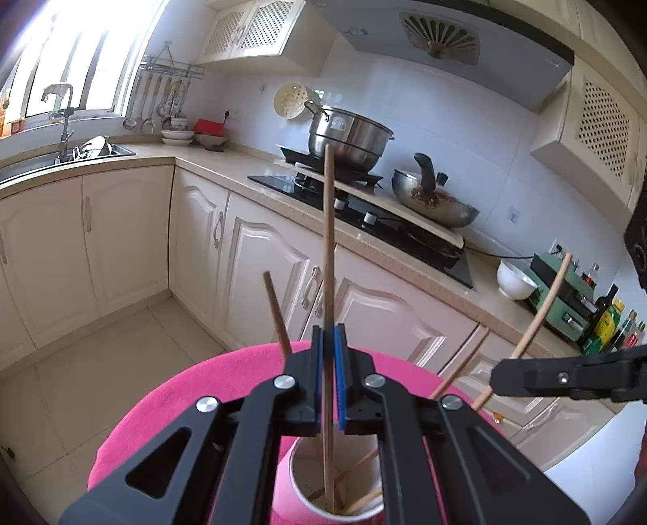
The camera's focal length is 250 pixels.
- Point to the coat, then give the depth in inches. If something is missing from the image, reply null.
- null
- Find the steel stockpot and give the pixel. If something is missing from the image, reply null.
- (348,135)
